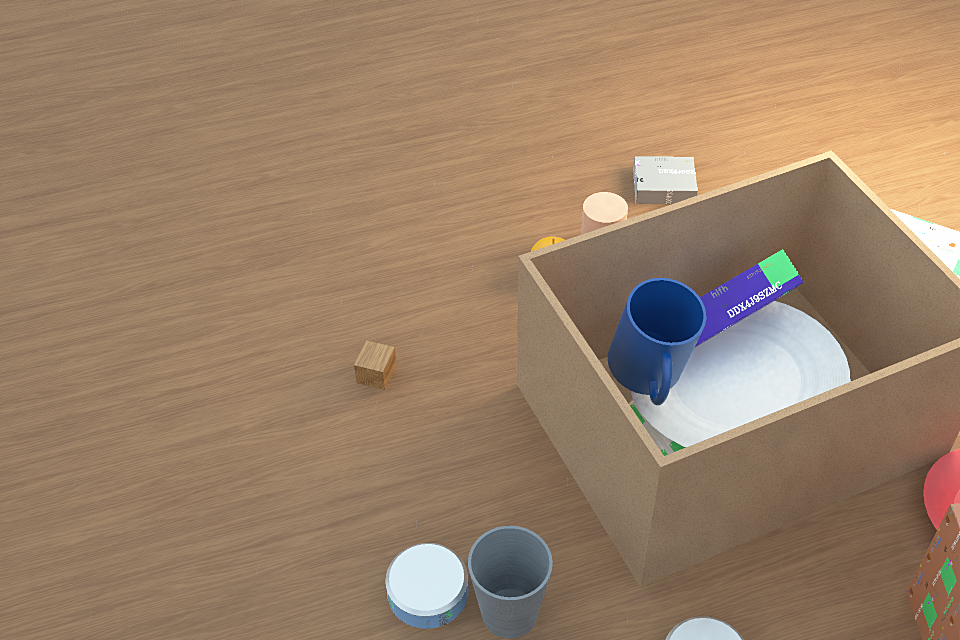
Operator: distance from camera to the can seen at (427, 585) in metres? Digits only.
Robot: 1.23
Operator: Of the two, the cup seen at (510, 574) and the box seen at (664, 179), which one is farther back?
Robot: box
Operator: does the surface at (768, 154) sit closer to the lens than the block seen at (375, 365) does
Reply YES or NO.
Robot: NO
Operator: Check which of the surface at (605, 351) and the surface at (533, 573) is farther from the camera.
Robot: surface at (605, 351)
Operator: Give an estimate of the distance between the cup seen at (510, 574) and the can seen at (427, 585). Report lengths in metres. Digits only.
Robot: 0.09
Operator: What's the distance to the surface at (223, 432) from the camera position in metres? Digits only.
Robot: 1.41
